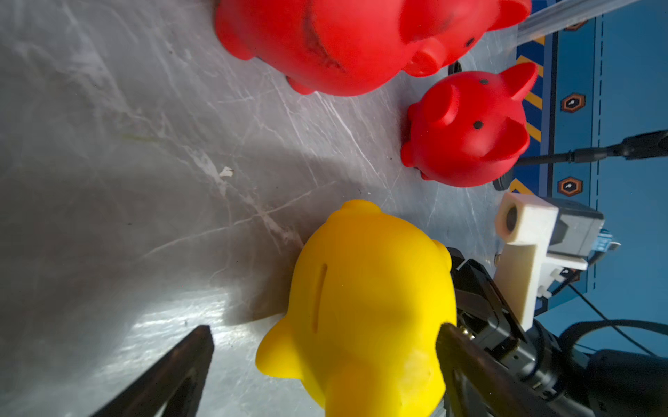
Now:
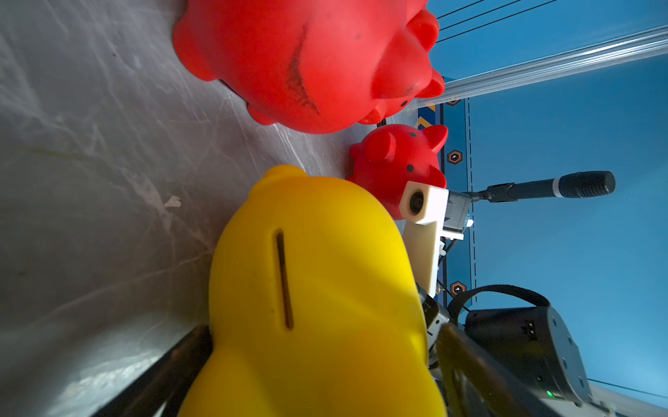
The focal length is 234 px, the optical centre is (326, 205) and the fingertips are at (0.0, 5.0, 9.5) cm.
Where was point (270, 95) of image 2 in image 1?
[295, 61]
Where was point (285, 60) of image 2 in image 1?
[298, 21]
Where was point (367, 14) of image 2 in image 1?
out of view
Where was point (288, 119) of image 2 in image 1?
[319, 83]
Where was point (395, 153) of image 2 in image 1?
[457, 110]
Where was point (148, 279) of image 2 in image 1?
[212, 233]
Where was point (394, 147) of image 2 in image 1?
[457, 102]
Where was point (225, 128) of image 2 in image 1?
[267, 103]
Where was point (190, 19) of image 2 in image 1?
[224, 5]
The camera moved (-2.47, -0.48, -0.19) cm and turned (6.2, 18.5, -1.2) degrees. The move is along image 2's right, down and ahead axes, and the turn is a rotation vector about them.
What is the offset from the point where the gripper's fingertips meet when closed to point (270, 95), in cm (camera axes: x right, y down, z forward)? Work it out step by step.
Same point in image 1: (295, 61)
Lens distortion: small
Without the rotation = (295, 61) rotated by (-6.2, -18.5, 1.2) degrees = (219, 81)
Parallax in x = 219 - 270 = -51 px
Pixels from centre = 219 - 326 = -107 px
Depth = (focal length * move right - pixels from centre * move ahead) / parallax = (234 * (-2.47) - (-107) * (-0.19)) / (-51) = (-577.98 - 20.33) / (-51) = -598.31 / (-51) = 11.7 cm
Right of the camera ~ -2.8 cm
Down from the camera ~ -5.2 cm
Offset = (right, down, depth) - fingertips = (-2.8, -5.2, 11.7) - (0.0, 5.0, 9.5) = (-2.8, -10.2, 2.2) cm
Between the fingers? no
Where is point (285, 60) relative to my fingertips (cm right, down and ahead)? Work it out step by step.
Same point in image 1: (298, 21)
Lens distortion: small
Without the rotation = (298, 21) rotated by (-6.2, -18.5, 1.2) degrees = (225, 44)
Parallax in x = 225 - 285 = -60 px
Pixels from centre = 225 - 326 = -101 px
Depth = (focal length * move right - pixels from centre * move ahead) / parallax = (234 * (-2.47) - (-101) * (-0.19)) / (-60) = (-577.98 - 19.19) / (-60) = -597.17 / (-60) = 10.0 cm
Right of the camera ~ -1.7 cm
Down from the camera ~ -5.8 cm
Offset = (right, down, depth) - fingertips = (-1.7, -5.8, 10.0) - (0.0, 5.0, 9.5) = (-1.7, -10.8, 0.5) cm
Between the fingers? no
